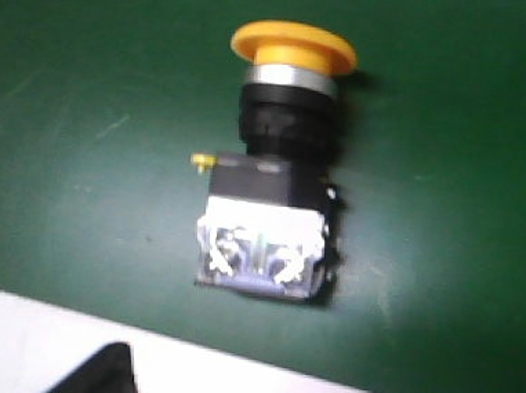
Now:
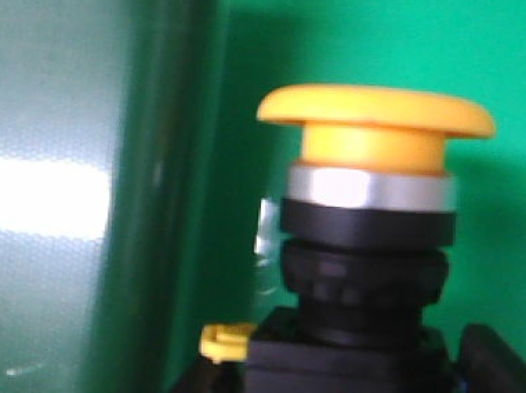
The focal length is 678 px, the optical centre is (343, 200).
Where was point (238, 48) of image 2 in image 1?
out of view
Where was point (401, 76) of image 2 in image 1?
out of view
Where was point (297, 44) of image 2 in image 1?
out of view
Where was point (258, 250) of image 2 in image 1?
out of view
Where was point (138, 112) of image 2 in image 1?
out of view
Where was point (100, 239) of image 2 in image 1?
out of view
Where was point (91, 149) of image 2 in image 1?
out of view
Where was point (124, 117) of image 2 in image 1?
out of view
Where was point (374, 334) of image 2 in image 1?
moved
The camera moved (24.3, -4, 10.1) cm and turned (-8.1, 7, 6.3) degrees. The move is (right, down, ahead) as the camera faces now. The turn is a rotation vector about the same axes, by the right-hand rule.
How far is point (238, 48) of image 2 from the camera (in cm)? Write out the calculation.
Same point in image 1: out of view, so can't triangulate
Estimated depth ≈ 18.9 cm
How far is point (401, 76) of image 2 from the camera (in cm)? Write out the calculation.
Same point in image 1: out of view, so can't triangulate
Estimated depth ≈ 19.2 cm
